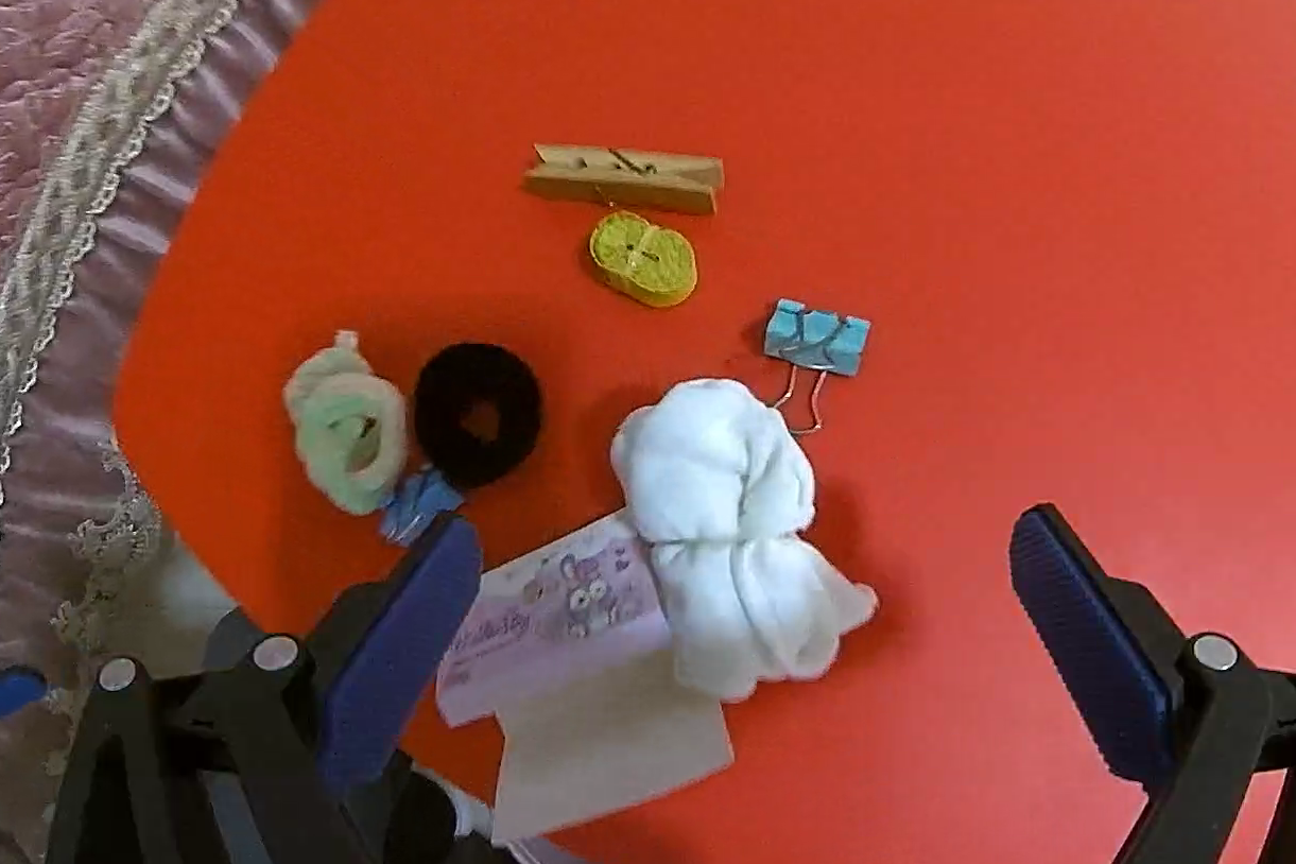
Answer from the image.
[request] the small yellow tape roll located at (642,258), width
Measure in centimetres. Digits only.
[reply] 2.0
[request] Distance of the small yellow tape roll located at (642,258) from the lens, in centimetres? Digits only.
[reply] 17.3
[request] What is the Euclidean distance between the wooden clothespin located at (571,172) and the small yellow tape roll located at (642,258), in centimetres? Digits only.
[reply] 3.9
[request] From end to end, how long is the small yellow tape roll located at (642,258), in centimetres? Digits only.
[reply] 3.2
